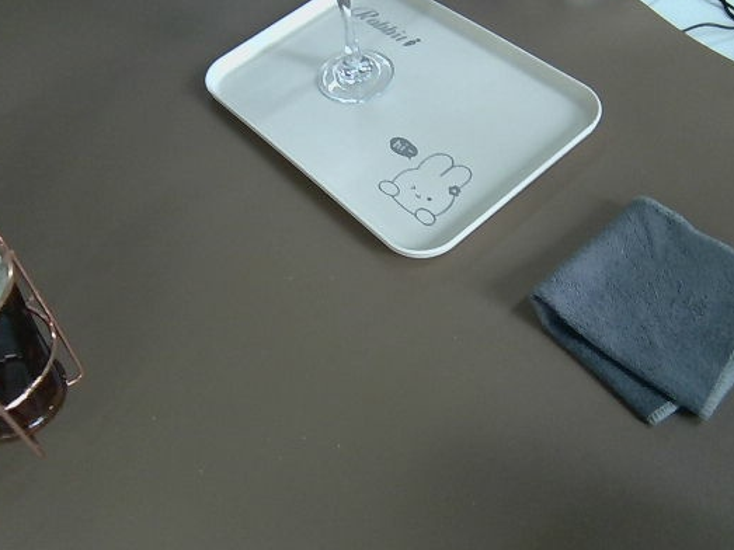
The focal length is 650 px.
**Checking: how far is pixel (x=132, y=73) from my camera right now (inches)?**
It's roughly 25.1 in from the lens.

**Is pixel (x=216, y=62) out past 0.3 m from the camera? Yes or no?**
Yes

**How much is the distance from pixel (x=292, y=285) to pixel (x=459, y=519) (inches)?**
About 7.9 in.

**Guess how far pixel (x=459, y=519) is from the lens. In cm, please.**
Roughly 37.8 cm.

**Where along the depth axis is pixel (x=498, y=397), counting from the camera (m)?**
Somewhere near 0.415 m.

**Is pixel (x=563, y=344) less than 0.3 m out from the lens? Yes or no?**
No

